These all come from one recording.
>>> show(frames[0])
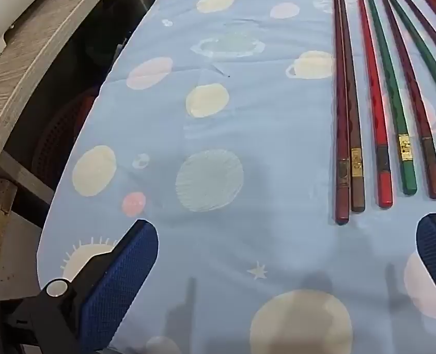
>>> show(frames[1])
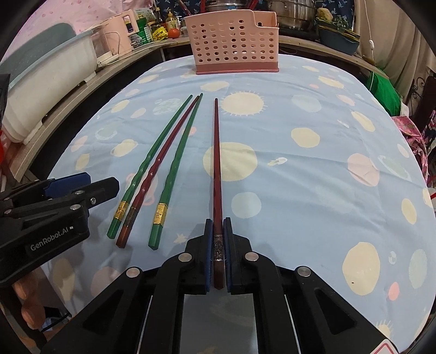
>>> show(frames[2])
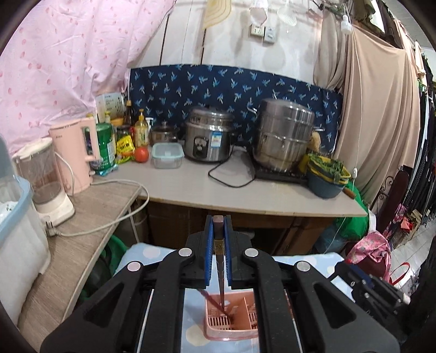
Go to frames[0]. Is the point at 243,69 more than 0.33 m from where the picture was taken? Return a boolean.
false
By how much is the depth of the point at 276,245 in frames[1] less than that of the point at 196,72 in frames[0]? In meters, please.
0.152 m
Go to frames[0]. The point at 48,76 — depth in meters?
0.635 m
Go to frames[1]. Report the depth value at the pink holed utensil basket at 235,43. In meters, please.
0.249 m
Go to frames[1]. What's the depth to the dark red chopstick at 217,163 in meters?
0.162 m
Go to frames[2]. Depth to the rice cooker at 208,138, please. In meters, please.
0.758 m
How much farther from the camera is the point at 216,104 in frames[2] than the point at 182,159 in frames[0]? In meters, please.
0.734 m
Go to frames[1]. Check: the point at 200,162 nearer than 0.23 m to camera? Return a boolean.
true
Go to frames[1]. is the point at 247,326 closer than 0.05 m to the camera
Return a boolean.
false
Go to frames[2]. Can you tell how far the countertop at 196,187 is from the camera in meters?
0.642 m
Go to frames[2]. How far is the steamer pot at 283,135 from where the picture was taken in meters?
0.668 m
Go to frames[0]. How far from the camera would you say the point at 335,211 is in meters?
0.171 m
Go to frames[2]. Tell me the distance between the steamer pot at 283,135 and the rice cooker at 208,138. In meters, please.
0.337 m
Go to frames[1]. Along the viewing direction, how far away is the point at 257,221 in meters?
0.127 m
